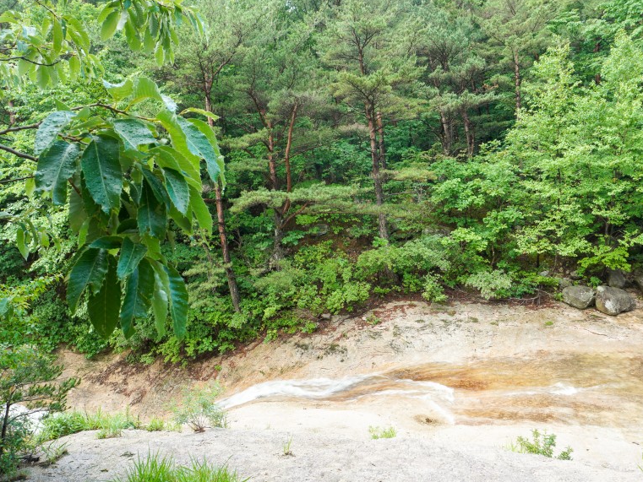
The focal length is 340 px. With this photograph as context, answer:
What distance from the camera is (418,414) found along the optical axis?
5670mm

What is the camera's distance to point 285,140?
427 inches

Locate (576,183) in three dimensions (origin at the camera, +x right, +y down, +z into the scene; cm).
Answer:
(694, -156, 897)

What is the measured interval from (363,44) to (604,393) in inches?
382

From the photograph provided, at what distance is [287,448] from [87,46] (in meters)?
3.33

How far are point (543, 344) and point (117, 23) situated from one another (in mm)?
8665

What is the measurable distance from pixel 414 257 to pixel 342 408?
4.61m

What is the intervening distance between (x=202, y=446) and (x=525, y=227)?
9046 mm

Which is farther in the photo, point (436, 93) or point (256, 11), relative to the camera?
point (436, 93)

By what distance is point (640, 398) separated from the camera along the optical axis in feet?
17.3

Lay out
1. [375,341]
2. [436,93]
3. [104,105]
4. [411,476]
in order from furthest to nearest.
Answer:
[436,93]
[375,341]
[411,476]
[104,105]

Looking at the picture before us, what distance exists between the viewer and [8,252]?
11.2 m

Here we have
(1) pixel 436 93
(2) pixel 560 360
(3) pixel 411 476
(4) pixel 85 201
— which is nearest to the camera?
(4) pixel 85 201

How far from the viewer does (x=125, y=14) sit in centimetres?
148

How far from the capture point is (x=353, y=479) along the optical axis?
2.56m

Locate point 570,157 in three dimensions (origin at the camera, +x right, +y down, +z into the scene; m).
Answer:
(6.23, -2.08, 8.25)

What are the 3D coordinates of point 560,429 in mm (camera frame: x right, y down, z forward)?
(3446, 2708, 4767)

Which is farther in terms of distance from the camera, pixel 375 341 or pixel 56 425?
pixel 375 341

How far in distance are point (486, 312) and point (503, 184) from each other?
3.60 meters

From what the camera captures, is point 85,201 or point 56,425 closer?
point 85,201

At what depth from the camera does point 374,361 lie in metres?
7.66

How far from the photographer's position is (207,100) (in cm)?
888

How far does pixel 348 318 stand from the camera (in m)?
9.16
